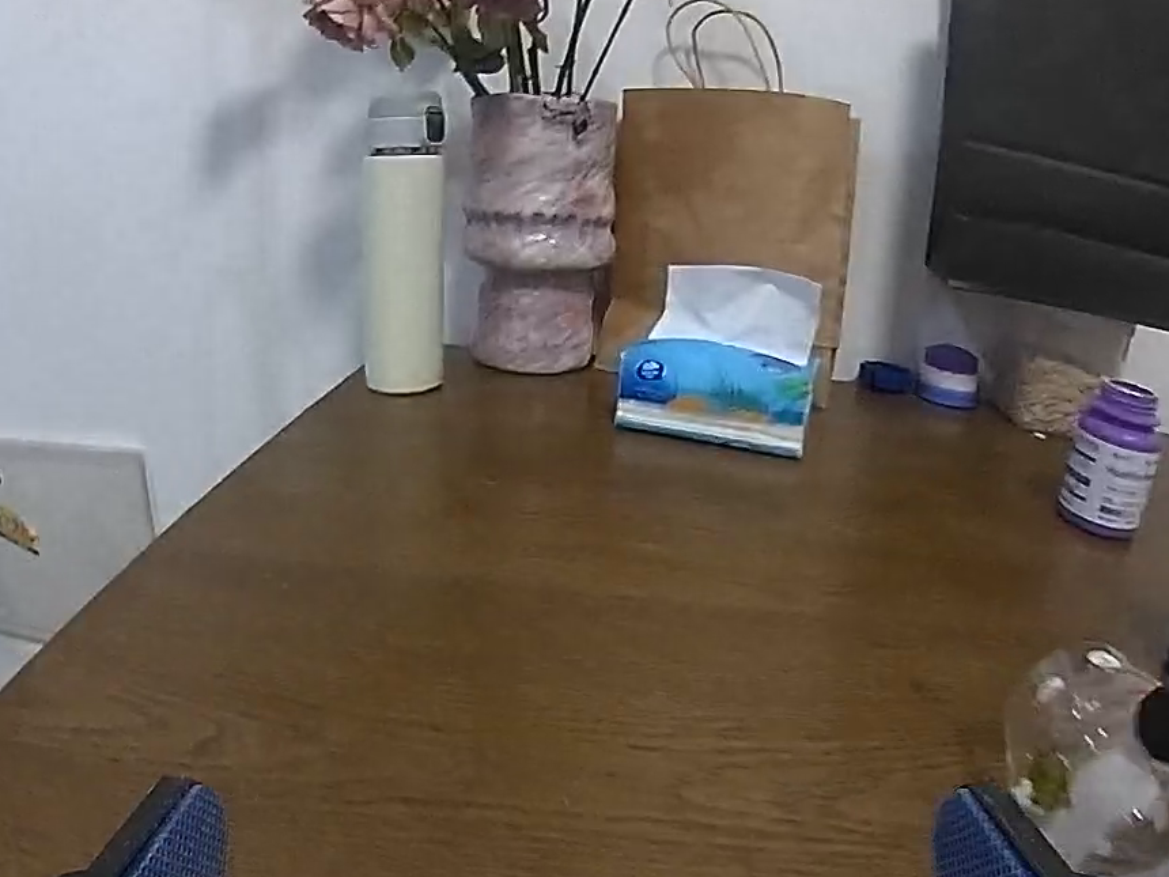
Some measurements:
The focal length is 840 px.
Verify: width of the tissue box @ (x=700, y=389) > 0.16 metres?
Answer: no
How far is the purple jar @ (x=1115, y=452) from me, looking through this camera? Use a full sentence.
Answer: The camera sees the purple jar @ (x=1115, y=452) at a depth of 0.463 metres.
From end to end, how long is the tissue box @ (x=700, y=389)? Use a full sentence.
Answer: The physical length of the tissue box @ (x=700, y=389) comes to roughly 0.133 metres.
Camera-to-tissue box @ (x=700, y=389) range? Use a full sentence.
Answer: The tissue box @ (x=700, y=389) appears at a camera distance of 0.561 metres.
